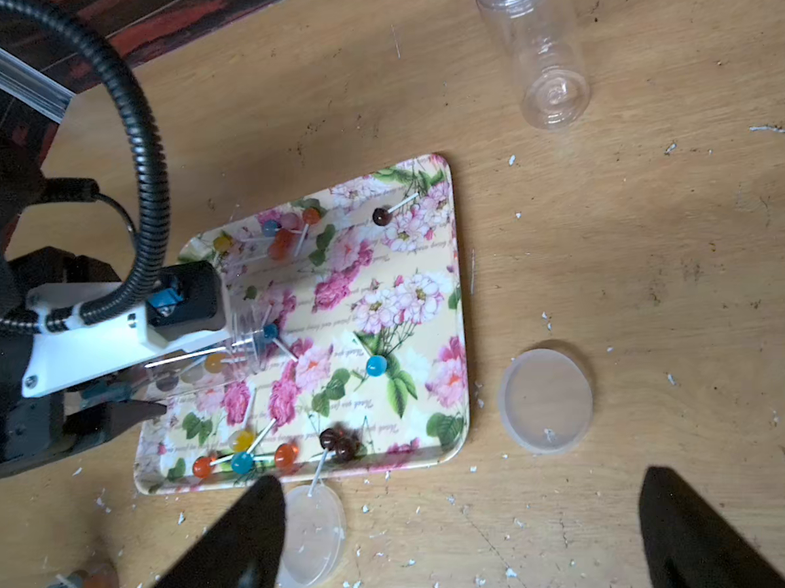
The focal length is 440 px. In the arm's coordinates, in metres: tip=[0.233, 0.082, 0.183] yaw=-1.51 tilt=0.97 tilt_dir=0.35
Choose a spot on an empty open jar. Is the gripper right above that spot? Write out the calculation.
Empty open jar: pixel (533, 27)
Spot straight below the gripper: (582, 483)
Error right in the picture ≈ 0.012 m (measured in the arm's xy plane; from this camera angle, the point appears left of the landing spot)
Error up in the picture ≈ 0.221 m
Picture right, in the arm's axes = (cos(yaw), sin(yaw)) = (cos(-1.51), sin(-1.51)) = (0.061, -0.998)
Picture up, in the arm's axes = (-sin(yaw), cos(yaw)) = (0.998, 0.061)
Move = error right * picture right + error up * picture up = 0.012 * (0.061, -0.998) + 0.221 * (0.998, 0.061) = (0.221, 0.002) m
Goal = tip + move = (0.233, 0.082) + (0.221, 0.002) = (0.454, 0.084) m
Length of the move = sqrt(0.221^2 + 0.002^2) = 0.221 m
Lined up (within 0.02 m)? 0.221 >= 0.02, so no
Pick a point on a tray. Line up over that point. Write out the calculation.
Tray: pixel (431, 236)
Spot straight below the gripper: (582, 483)
Error right in the picture ≈ -0.094 m
Error up in the picture ≈ 0.156 m
Picture right, in the arm's axes = (cos(yaw), sin(yaw)) = (cos(-1.51), sin(-1.51)) = (0.061, -0.998)
Picture up, in the arm's axes = (-sin(yaw), cos(yaw)) = (0.998, 0.061)
Move = error right * picture right + error up * picture up = -0.094 * (0.061, -0.998) + 0.156 * (0.998, 0.061) = (0.150, 0.103) m
Goal = tip + move = (0.233, 0.082) + (0.150, 0.103) = (0.383, 0.185) m
Length of the move = sqrt(0.150^2 + 0.103^2) = 0.182 m
Lined up before the move (within 0.02 m)? 0.182 >= 0.02, so no
